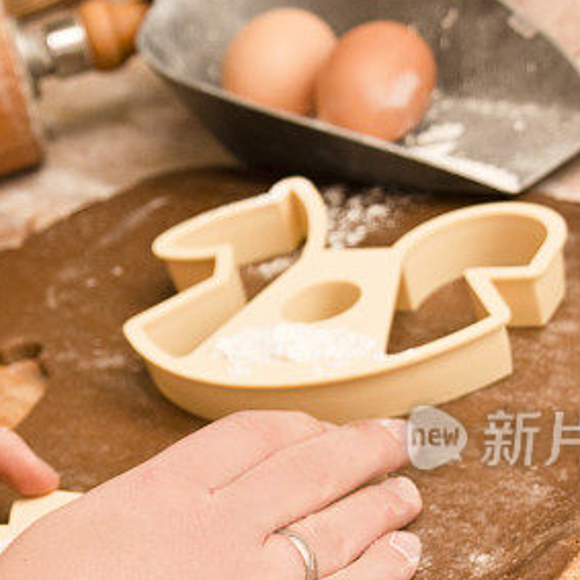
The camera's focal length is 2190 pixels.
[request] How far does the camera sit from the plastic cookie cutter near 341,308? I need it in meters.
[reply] 0.815
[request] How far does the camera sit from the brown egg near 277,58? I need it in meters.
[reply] 0.926
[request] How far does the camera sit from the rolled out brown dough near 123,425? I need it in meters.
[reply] 0.808
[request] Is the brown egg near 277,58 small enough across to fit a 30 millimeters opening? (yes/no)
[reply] No
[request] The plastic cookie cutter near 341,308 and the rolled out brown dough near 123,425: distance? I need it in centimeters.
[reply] 9.2
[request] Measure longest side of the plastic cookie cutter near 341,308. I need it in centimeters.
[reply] 16.0
